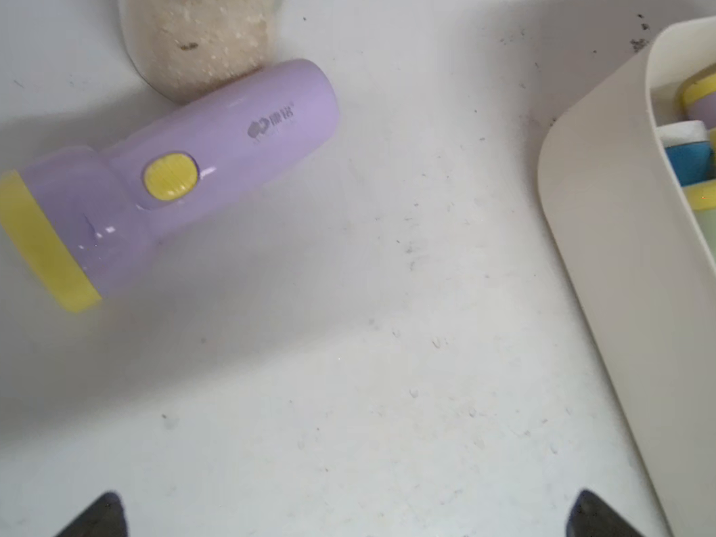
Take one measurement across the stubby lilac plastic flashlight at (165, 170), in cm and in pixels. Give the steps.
Physical size ≈ 11.7 cm
Opposite edges: (22, 255), (325, 77)
Size in pixels = √((325 − 22)² + (255 − 77)²) = 351 px
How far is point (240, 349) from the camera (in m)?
0.184
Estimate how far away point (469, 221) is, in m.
0.237
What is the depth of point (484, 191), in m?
0.245
